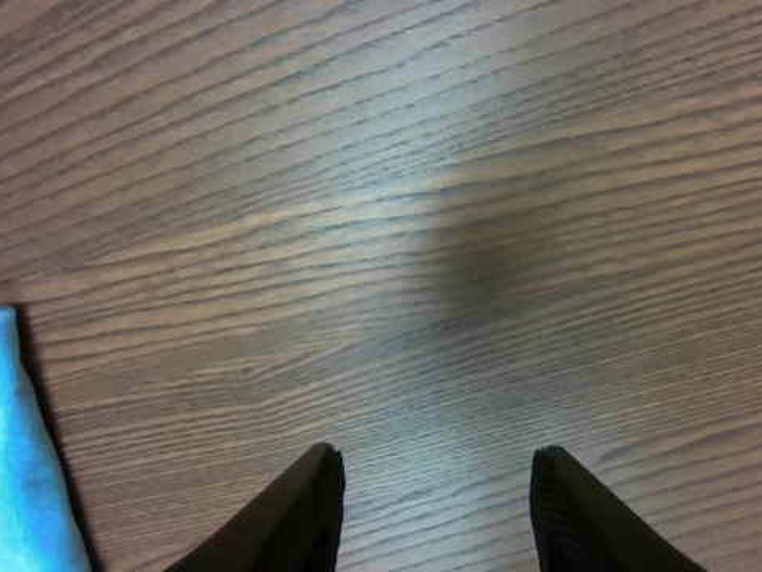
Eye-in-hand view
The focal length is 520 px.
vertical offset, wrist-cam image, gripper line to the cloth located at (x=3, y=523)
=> down: 153 millimetres
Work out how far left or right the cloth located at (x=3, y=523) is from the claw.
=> left: 225 millimetres
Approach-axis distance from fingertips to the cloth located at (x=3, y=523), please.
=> 117 millimetres
